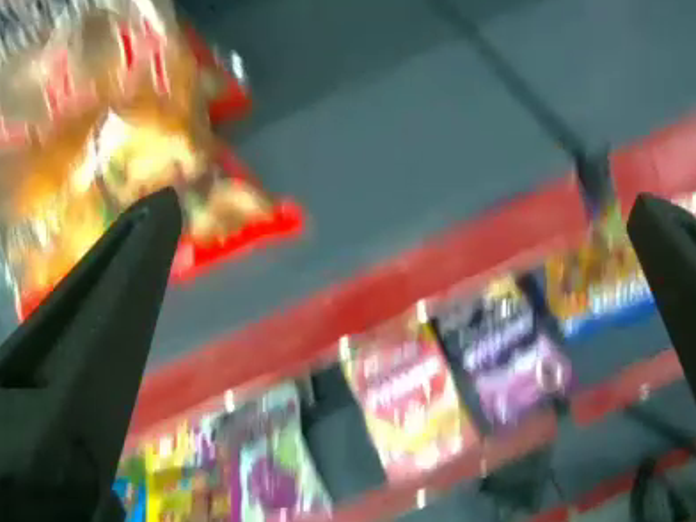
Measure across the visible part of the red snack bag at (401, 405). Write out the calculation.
Real size: about 10.9 cm
Edge pixels: (366, 420), (453, 384)
Size in the image = sqrt((453 - 366)^2 + (420 - 384)^2) = 94 px
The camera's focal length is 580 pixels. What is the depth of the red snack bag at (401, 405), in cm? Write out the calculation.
Depth = focal length * real size / size in the image = 580 * 10.9 / 94 = 67.3 cm
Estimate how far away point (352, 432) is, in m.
0.682
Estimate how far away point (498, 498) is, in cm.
93.9
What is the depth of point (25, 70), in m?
0.323
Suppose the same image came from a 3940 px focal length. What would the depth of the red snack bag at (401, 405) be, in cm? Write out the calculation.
Depth = focal length * real size / size in the image = 3940 * 10.9 / 94 = 456.9 cm
